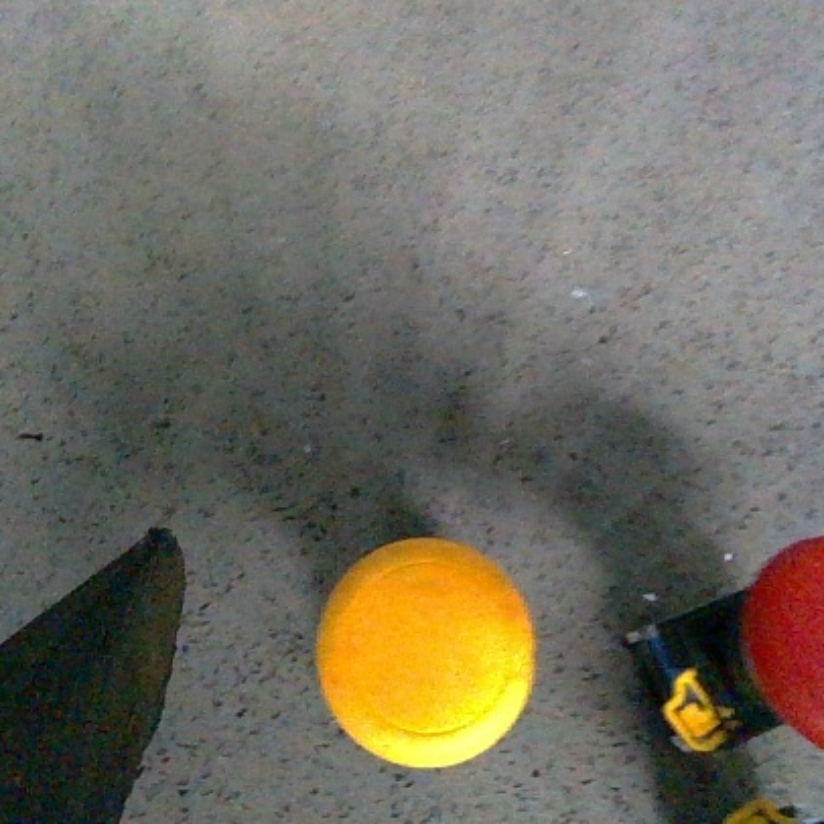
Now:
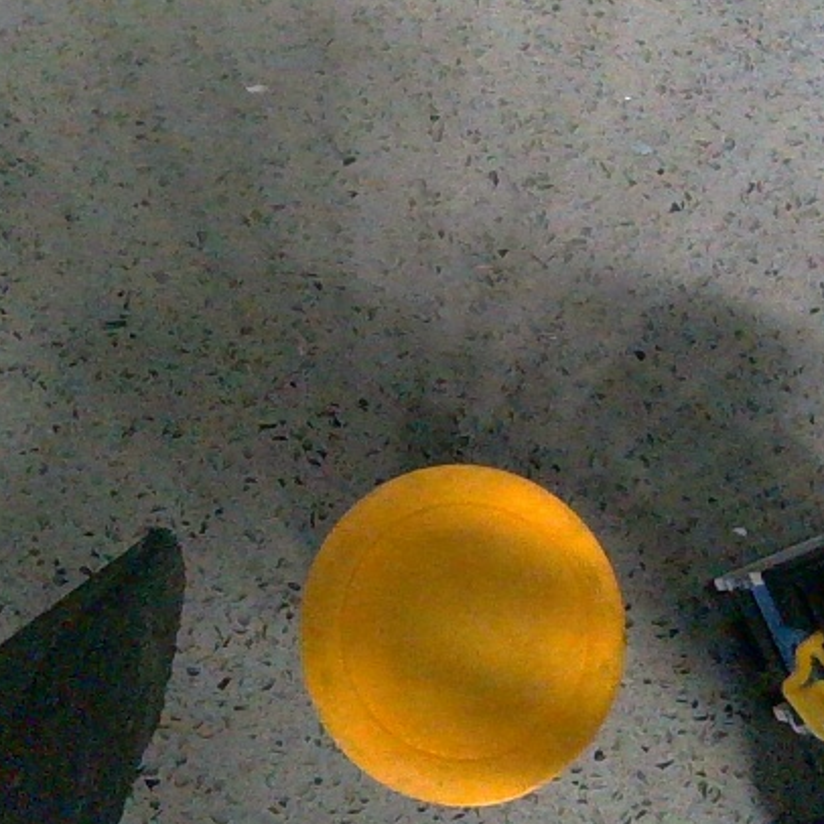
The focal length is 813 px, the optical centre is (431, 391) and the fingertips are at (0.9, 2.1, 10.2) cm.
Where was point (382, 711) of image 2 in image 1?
[372, 701]
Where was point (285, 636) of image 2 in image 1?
[291, 675]
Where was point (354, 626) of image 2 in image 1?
[352, 644]
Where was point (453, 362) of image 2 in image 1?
[426, 460]
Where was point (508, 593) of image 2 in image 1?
[456, 627]
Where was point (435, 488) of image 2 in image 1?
[410, 552]
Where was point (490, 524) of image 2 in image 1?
[448, 576]
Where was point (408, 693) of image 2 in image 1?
[390, 689]
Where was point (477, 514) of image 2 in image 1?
[440, 570]
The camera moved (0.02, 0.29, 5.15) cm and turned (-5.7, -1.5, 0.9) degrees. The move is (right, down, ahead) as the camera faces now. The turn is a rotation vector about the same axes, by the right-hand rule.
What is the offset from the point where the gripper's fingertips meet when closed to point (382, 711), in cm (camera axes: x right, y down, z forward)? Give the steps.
Match in image 1: (372, 701)
Lens distortion: small
With the camera's turn undone = (372, 701) rotated by (5.7, 1.5, -0.9) degrees = (399, 612)
Disparity in y = 612 - 711 = -99 px
Pixels from centre = 612 - 391 = 221 px
Depth = (focal length * move down - pixels from centre * move ahead) / disparity = (813 * 0.29 - 221 * 5.15) / (-99) = (235.77 - 1138.15) / (-99) = -902.38 / (-99) = 9.1 cm
Right of the camera = (x - centre x) * depth / focal length = (382 - 431) * 9.1 / 813 = -0.5 cm
Down from the camera = (y - centre y) * depth / focal length = (711 - 391) * 9.1 / 813 = 3.6 cm
From the fingertips = (right, down, depth) - fingertips = (-0.5, 3.6, 9.1) - (0.9, 2.1, 10.2) = (-1.4, 1.5, -1.1) cm
Between the fingers? yes
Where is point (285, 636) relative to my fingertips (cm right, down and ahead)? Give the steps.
Match in image 1: (291, 675)
Lens distortion: small
With the camera's turn undone = (291, 675) rotated by (5.7, 1.5, -0.9) degrees = (320, 588)
Disparity in y = 588 - 636 = -48 px
Pixels from centre = 588 - 391 = 197 px
Depth = (focal length * move down - pixels from centre * move ahead) / disparity = (813 * 0.29 - 197 * 5.15) / (-48) = (235.77 - 1014.55) / (-48) = -778.78 / (-48) = 16.2 cm
Right of the camera = (x - centre x) * depth / focal length = (285 - 431) * 16.2 / 813 = -2.9 cm
Down from the camera = (y - centre y) * depth / focal length = (636 - 391) * 16.2 / 813 = 4.9 cm
From the fingertips = (right, down, depth) - fingertips = (-2.9, 4.9, 16.2) - (0.9, 2.1, 10.2) = (-3.8, 2.8, 6.0) cm
Between the fingers? no
